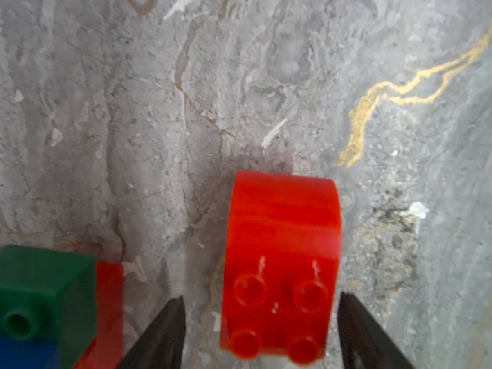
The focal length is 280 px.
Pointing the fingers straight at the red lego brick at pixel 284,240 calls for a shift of 0.006 m right and 0.036 m up.
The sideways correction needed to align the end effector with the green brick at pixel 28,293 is 0.068 m left.
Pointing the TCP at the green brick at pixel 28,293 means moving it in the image up.
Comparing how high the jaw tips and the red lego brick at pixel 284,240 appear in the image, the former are lower.
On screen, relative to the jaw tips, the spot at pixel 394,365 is lower.
